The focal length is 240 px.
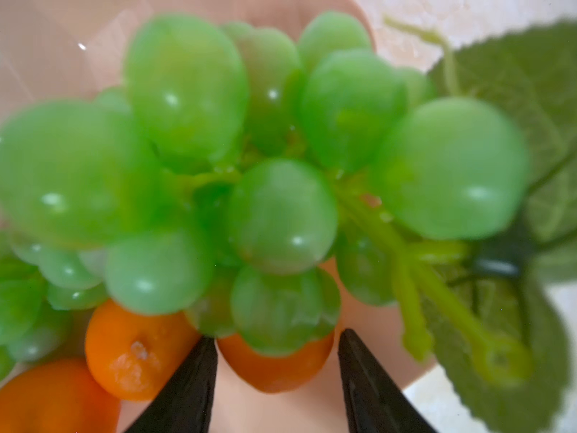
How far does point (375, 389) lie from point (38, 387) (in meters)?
0.109

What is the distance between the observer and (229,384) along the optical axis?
0.105 m

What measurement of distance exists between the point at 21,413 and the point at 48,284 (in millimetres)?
36

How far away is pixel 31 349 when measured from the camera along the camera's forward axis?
8.5 centimetres

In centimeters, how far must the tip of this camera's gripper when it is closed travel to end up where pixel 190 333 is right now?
3.5

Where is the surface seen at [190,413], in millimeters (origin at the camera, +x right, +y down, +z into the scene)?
(-30, 55, 73)

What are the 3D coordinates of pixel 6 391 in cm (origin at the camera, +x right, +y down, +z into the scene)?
(-9.3, 5.3, 7.7)

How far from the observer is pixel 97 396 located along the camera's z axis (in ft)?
0.282

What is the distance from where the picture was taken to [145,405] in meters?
0.103

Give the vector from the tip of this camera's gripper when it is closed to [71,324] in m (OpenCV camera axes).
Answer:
(-0.083, -0.008, -0.003)

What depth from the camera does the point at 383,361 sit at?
0.301 feet

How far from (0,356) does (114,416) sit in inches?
1.72

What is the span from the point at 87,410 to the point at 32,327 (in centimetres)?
3.3

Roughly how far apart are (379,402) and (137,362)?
74mm

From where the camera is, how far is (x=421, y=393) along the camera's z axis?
0.168 meters

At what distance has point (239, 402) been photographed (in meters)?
0.104

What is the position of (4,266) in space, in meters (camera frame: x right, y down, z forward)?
(-0.097, 0.016, 0.079)

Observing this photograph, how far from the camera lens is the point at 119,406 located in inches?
3.71

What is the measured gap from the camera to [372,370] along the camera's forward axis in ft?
0.250
